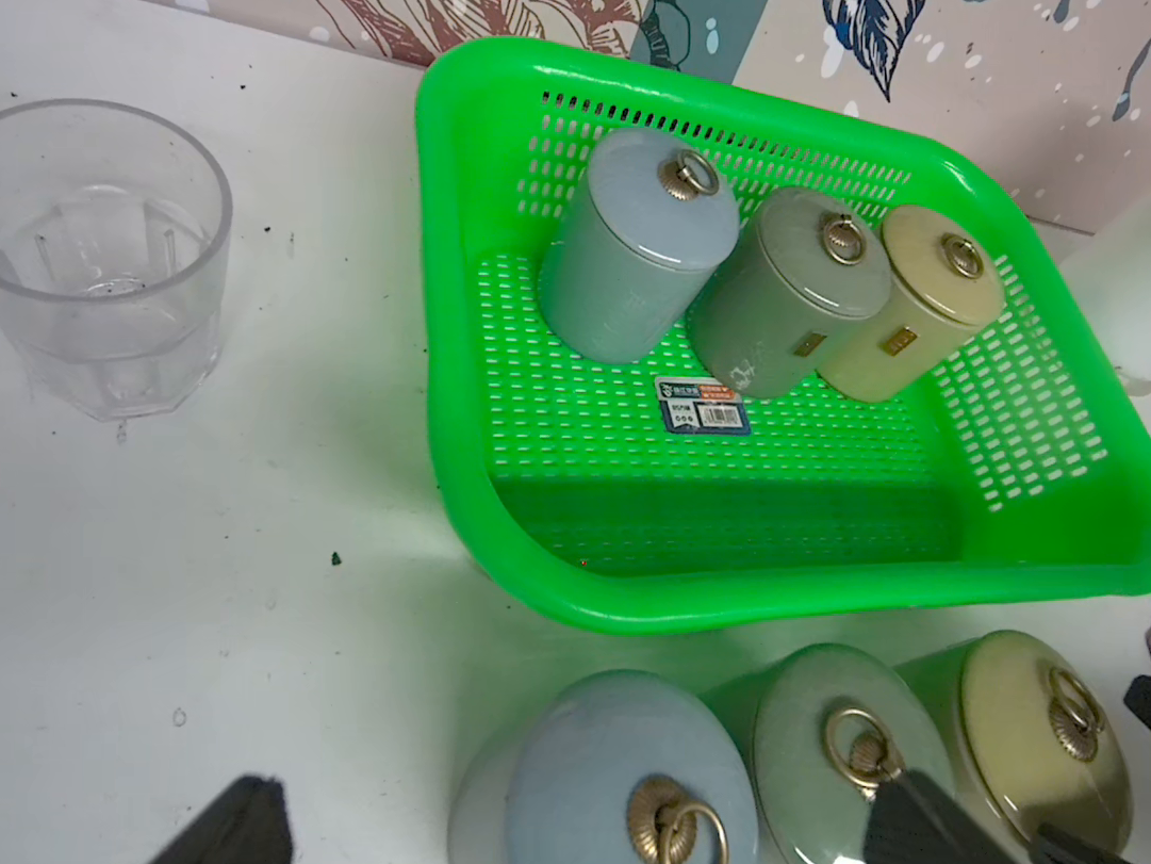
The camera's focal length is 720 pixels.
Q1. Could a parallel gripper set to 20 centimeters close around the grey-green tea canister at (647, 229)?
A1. yep

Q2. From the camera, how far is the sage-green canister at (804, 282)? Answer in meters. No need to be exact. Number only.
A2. 0.33

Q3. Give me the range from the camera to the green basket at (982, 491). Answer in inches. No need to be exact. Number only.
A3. 16

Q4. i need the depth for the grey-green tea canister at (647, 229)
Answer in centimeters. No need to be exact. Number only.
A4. 31

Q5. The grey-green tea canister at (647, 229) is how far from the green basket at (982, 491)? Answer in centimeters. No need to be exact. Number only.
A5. 26

